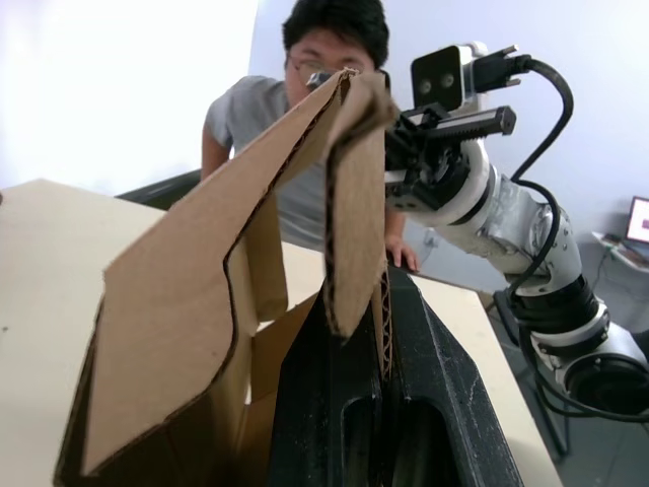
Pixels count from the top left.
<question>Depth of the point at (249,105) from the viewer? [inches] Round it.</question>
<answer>36 inches</answer>
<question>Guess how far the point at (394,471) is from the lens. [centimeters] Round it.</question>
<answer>6 centimeters</answer>
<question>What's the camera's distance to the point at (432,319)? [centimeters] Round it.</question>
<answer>7 centimeters</answer>
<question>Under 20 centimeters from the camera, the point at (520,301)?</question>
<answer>No</answer>
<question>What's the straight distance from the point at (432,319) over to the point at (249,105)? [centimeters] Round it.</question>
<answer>91 centimeters</answer>
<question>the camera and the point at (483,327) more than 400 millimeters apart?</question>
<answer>Yes</answer>
